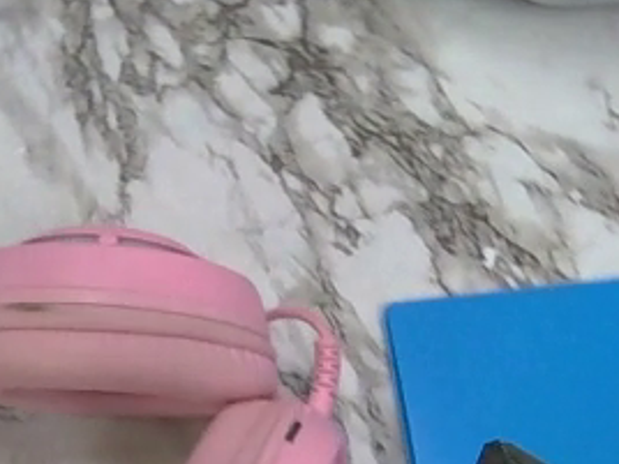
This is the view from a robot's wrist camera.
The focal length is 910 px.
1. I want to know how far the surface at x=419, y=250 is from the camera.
That's 369 millimetres.
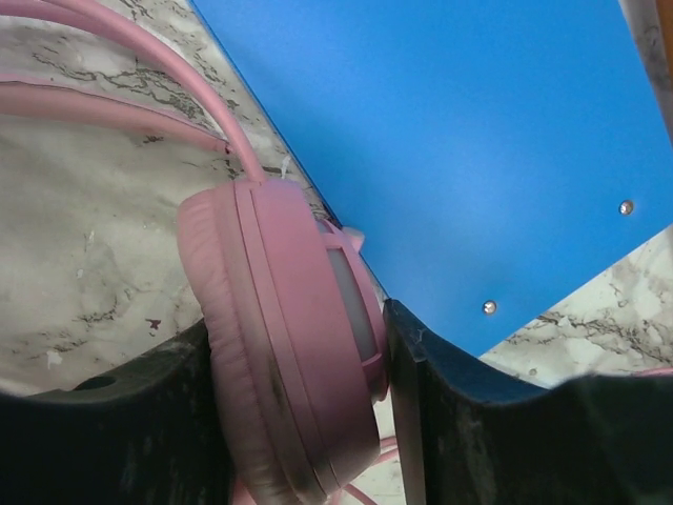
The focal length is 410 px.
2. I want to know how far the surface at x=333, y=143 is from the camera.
That's 179 millimetres.
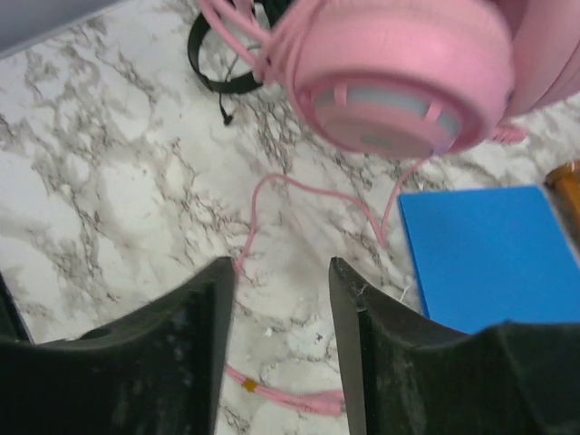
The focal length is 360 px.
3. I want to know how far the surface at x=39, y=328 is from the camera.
That's 327 millimetres.
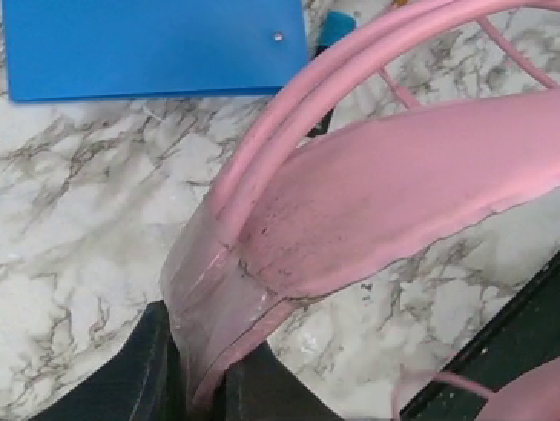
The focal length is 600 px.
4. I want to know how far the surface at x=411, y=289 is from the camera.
That's 502 millimetres.
